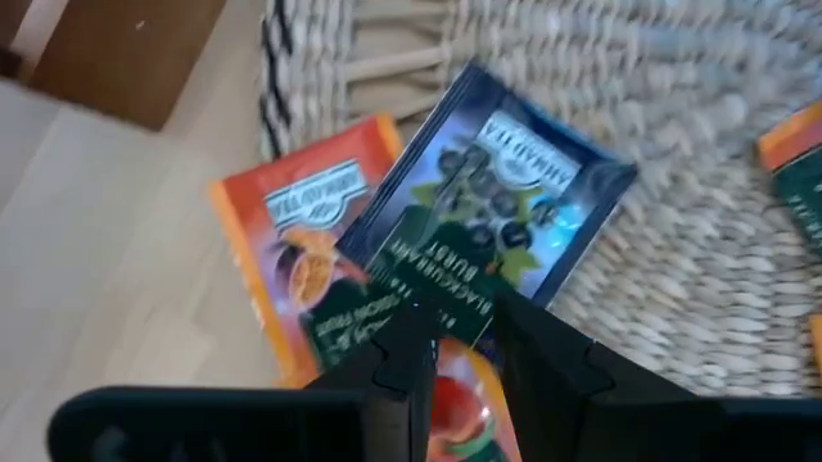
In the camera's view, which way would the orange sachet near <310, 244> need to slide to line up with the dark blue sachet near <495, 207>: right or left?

right

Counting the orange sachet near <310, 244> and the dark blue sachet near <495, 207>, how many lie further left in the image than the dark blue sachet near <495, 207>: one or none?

one

